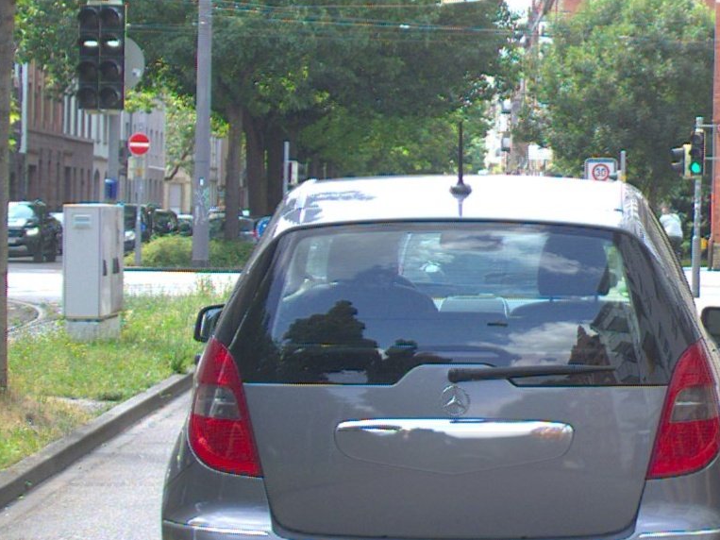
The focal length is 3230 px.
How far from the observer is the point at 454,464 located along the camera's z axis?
29.8 ft

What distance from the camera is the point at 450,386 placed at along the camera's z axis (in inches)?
357

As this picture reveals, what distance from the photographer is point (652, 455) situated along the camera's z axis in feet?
29.8

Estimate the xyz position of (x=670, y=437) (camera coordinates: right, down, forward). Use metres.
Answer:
(0.87, 0.47, 9.08)

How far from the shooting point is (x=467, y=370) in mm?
9101

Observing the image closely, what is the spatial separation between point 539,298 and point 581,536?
26.6 inches

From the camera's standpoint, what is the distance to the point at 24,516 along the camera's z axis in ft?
52.6

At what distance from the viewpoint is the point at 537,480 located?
9055 mm

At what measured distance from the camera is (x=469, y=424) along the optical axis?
9.09 meters

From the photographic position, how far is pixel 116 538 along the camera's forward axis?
14.8m

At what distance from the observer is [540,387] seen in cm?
908

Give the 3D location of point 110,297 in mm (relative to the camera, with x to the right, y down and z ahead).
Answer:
(-2410, 265, 31521)

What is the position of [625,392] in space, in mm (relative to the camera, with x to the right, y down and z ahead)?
(744, 341, 9067)
